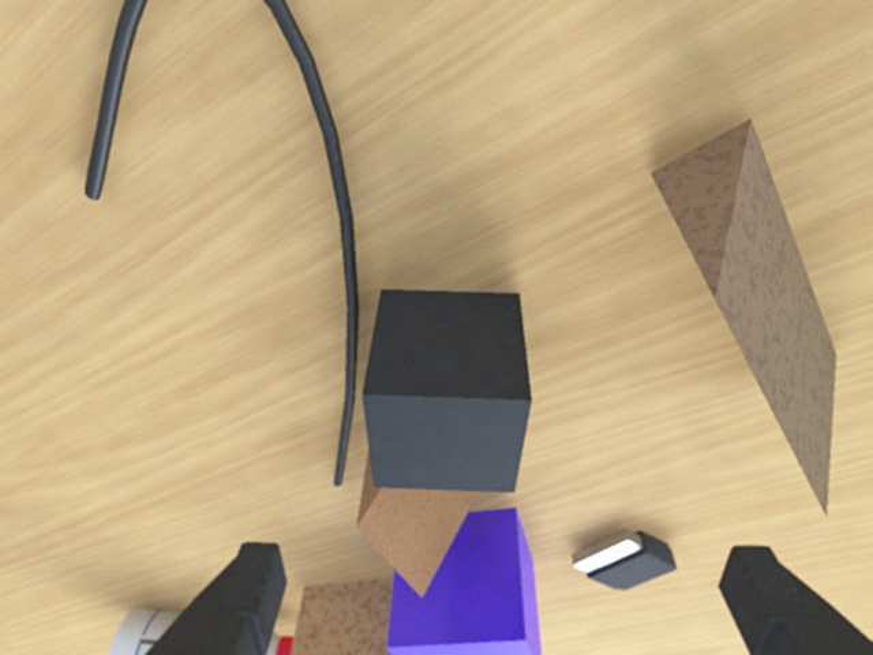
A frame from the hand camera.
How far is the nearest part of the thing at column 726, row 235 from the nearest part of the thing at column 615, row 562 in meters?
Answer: 0.10
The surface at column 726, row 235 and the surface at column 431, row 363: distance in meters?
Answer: 0.08
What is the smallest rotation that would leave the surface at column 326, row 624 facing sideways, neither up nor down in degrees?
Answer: 0
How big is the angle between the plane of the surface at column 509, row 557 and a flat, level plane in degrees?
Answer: 90
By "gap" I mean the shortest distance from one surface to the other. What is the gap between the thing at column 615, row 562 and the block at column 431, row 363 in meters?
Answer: 0.11
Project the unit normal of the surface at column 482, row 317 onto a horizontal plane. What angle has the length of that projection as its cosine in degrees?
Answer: 0
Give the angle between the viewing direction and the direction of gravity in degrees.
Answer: 42
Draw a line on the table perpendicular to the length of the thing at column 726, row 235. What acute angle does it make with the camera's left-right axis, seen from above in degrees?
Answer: 38
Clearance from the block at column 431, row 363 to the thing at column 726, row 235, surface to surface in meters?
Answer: 0.05
